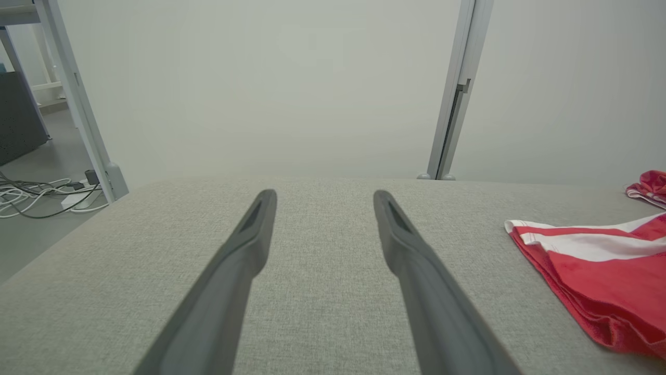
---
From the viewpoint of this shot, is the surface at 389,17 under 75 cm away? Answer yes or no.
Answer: yes
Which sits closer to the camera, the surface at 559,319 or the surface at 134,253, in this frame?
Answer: surface at 559,319
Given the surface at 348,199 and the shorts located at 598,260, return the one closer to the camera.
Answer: shorts located at 598,260
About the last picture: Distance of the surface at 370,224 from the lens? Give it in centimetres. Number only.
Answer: 31.3
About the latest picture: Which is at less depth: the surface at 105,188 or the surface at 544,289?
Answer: surface at 544,289
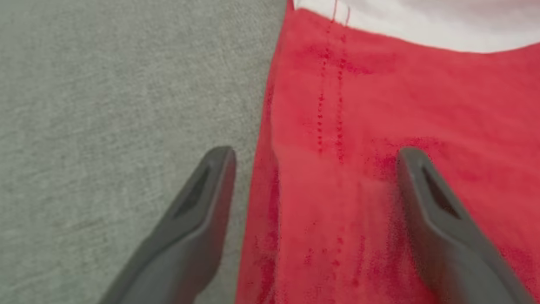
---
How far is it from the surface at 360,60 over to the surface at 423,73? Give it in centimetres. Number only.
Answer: 2.0
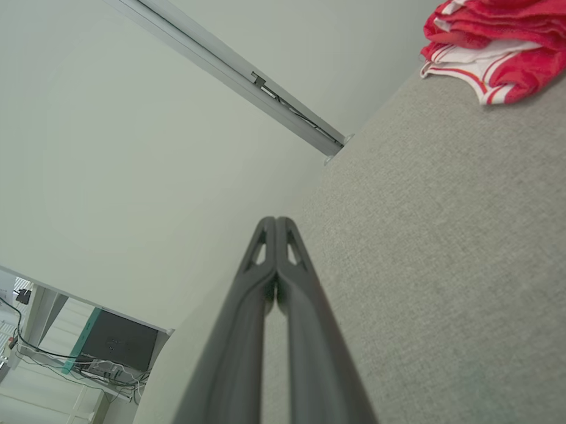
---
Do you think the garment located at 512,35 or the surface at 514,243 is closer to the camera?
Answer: surface at 514,243
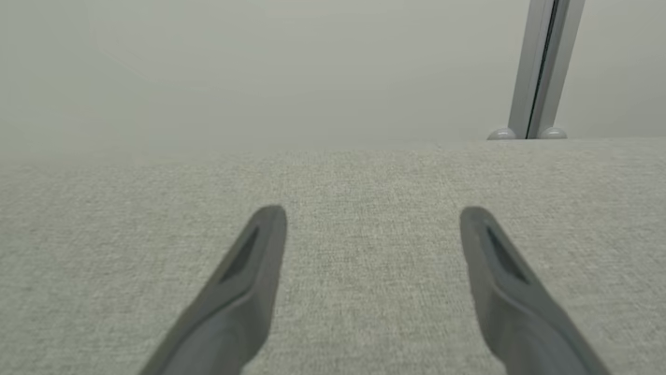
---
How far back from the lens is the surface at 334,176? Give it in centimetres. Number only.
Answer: 25.5
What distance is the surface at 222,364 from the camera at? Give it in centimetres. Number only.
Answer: 7.4
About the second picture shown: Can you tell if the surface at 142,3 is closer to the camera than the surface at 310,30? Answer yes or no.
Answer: no
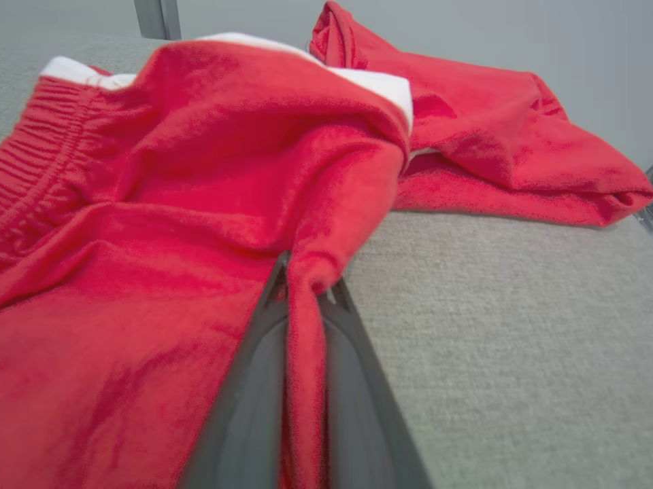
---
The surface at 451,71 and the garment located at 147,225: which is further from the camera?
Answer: surface at 451,71
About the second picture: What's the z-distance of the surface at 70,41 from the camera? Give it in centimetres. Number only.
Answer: 17.4
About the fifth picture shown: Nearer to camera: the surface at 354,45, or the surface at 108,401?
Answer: surface at 108,401
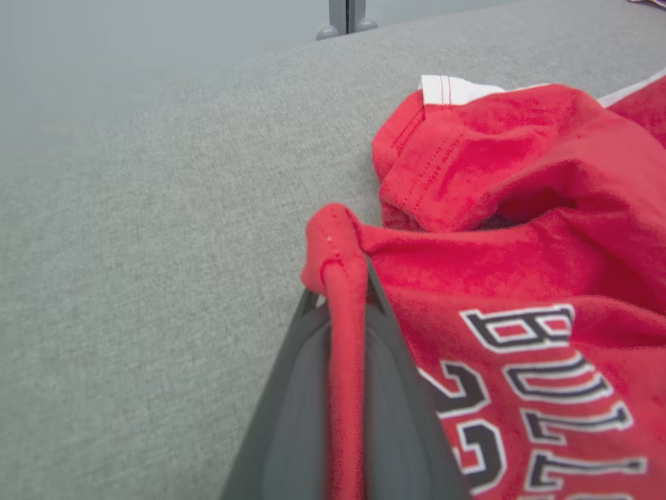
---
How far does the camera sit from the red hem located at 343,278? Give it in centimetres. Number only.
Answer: 8.4
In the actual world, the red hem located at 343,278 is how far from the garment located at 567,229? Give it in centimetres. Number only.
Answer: 9.0
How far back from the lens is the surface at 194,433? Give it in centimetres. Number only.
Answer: 12.8
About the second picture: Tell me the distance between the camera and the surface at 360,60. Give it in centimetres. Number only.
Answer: 13.1
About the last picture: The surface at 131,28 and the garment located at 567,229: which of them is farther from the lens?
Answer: surface at 131,28
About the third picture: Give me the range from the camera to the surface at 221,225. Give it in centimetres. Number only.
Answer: 87.0
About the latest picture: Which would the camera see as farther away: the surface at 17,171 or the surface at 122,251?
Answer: surface at 17,171
